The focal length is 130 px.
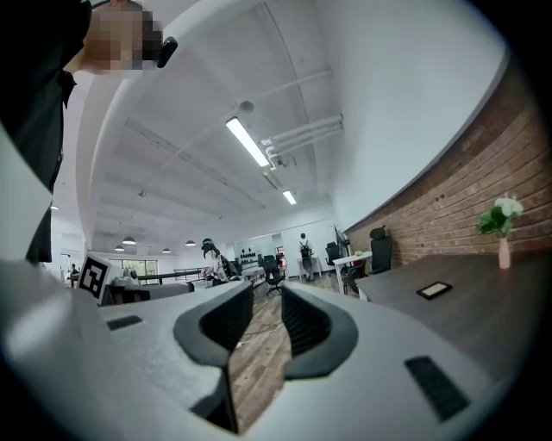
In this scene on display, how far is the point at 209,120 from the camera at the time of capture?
5.998 ft

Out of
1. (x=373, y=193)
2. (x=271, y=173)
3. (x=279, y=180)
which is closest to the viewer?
(x=373, y=193)

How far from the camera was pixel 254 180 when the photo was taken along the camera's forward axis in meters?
3.988

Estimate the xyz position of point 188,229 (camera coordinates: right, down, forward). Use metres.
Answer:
(-3.947, 0.465, 5.905)

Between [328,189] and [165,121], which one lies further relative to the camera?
[328,189]

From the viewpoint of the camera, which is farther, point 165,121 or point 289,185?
point 289,185

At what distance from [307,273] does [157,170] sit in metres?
5.541

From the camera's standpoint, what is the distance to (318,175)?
3.733 m

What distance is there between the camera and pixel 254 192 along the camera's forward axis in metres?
4.725

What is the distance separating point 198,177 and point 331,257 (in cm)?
529.9

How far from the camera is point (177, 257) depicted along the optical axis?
503.8cm

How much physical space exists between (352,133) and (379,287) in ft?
6.350

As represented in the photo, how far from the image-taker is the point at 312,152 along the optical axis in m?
2.759

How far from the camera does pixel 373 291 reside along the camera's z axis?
659 mm

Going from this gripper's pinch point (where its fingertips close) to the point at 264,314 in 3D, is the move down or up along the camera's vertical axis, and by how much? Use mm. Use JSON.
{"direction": "down", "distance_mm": 1888}

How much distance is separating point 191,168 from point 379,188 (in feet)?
12.266

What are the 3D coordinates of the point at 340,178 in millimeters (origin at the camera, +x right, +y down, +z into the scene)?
(1786, -1029, 2910)

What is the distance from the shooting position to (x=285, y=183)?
11.738 feet

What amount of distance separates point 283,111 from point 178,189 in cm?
358.3

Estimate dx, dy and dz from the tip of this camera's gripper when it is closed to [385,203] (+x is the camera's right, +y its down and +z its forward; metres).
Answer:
(1.522, -0.267, 1.247)

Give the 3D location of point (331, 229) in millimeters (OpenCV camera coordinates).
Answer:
(2537, 375, 4897)

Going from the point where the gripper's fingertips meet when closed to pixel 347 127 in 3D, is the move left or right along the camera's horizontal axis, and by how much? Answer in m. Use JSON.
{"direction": "right", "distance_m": 1.200}

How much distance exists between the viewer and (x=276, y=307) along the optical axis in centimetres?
259.7

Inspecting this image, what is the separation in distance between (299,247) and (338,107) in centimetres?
449.1

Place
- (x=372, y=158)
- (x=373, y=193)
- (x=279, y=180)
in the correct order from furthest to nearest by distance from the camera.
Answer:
(x=279, y=180) > (x=373, y=193) > (x=372, y=158)

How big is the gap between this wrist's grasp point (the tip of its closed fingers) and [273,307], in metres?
3.177

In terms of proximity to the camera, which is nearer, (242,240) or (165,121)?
(165,121)
